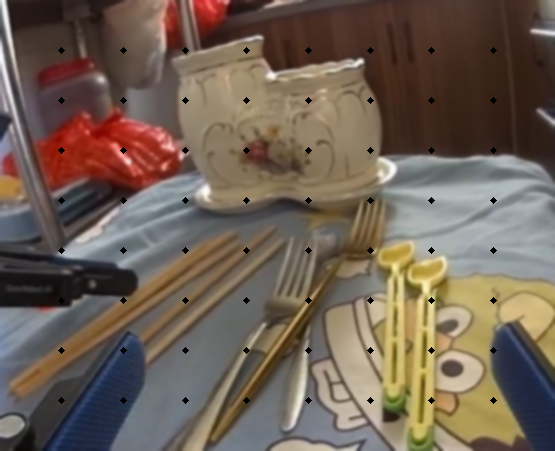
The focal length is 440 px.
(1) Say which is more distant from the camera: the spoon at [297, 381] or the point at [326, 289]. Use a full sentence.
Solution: Of the spoon at [297, 381] and the point at [326, 289], the camera is farther from the point at [326, 289].
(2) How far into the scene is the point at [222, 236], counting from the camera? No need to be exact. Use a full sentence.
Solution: From the lens, the point at [222, 236] is about 36 cm away.
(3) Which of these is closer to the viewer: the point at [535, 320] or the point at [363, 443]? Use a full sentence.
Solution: Out of the point at [535, 320] and the point at [363, 443], closest to the camera is the point at [363, 443].
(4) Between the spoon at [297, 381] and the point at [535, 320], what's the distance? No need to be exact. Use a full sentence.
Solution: The segment joining the spoon at [297, 381] and the point at [535, 320] has a length of 12 cm.
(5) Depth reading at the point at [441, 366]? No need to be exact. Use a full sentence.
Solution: The picture puts the point at [441, 366] at a depth of 18 cm.
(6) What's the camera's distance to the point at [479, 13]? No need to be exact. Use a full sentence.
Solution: Looking through the camera, the point at [479, 13] is about 132 cm away.
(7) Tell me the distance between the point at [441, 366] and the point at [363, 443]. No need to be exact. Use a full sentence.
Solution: Measured in 3D, the distance from the point at [441, 366] to the point at [363, 443] is 5 cm.
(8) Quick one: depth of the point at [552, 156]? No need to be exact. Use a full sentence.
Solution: Measured from the camera, the point at [552, 156] is 100 cm away.
